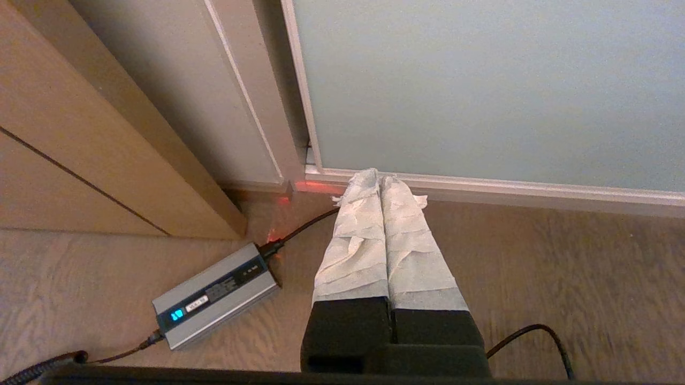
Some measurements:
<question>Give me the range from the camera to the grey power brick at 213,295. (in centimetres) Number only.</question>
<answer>64.0</answer>
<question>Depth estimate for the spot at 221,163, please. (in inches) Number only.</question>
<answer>25.8</answer>
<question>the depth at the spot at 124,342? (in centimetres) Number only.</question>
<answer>64.5</answer>
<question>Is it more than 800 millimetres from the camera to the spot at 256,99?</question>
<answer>no</answer>
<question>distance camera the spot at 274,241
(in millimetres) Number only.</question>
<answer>720</answer>
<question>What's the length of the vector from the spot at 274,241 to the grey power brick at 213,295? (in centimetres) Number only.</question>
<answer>15.4</answer>
